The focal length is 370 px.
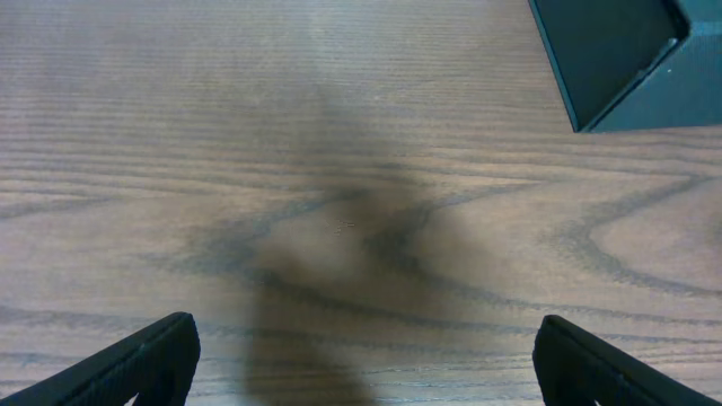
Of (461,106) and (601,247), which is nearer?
(601,247)

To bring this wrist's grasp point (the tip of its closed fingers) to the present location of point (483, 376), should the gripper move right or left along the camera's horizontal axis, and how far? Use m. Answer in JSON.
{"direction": "right", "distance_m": 0.061}

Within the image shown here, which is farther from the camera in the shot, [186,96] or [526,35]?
[526,35]

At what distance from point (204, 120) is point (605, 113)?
9.61 inches

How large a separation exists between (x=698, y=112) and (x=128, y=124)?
0.355 metres

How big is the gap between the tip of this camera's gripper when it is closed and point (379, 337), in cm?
10.0

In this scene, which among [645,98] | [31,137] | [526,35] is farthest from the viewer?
[526,35]

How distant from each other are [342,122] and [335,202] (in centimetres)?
5.5

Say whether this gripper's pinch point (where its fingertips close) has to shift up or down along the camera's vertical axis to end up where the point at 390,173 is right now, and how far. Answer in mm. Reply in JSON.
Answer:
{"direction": "up", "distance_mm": 52}

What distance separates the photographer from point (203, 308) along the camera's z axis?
0.626 feet

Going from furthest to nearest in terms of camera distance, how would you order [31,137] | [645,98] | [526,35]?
[526,35] > [31,137] > [645,98]

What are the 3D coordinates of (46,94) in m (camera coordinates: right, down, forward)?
(-0.206, -0.071, 0.235)

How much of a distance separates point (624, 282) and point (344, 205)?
16.3cm

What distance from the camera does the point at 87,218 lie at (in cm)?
20.6

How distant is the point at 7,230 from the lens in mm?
203

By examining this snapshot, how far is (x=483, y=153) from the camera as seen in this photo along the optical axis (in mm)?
230

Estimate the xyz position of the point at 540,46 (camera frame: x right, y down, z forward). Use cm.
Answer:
(12.9, -11.4, 26.5)

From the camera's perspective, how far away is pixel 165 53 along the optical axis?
0.821 ft

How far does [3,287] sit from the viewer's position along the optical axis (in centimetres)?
19.2

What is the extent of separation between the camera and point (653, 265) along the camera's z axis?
207 millimetres

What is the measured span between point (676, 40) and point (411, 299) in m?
0.174

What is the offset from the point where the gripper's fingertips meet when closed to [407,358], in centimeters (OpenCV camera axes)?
(2.3, 4.4, 9.0)

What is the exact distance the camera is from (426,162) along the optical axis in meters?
0.226

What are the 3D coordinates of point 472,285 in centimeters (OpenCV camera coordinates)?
(5.9, 4.5, 20.0)

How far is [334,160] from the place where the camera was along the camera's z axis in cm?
22.4

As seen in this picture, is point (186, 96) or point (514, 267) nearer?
point (514, 267)

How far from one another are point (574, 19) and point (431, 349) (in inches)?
8.66
